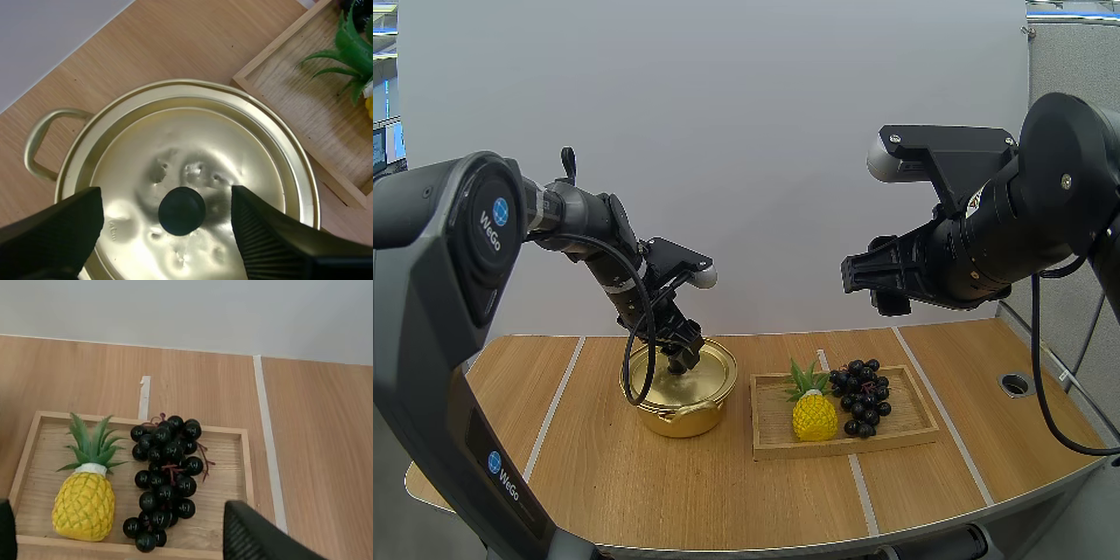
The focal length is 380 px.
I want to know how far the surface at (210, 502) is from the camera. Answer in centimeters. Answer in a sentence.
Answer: The camera is separated from the surface at (210, 502) by 42.5 cm.
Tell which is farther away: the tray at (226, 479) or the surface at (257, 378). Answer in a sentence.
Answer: Ranking the tray at (226, 479) and the surface at (257, 378) by depth, the farther comes out as the surface at (257, 378).
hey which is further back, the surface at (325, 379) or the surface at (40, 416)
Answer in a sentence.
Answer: When the surface at (325, 379) and the surface at (40, 416) are compared by camera distance, the farther is the surface at (325, 379).
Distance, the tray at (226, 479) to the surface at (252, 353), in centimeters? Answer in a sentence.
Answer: The actual distance between the tray at (226, 479) and the surface at (252, 353) is close to 21.8 cm.
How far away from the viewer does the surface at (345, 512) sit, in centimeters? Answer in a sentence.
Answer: From the lens, the surface at (345, 512) is about 44.6 cm away.
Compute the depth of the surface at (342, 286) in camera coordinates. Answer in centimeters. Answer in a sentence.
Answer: The depth of the surface at (342, 286) is 47.6 cm.
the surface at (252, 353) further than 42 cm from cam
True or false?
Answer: True
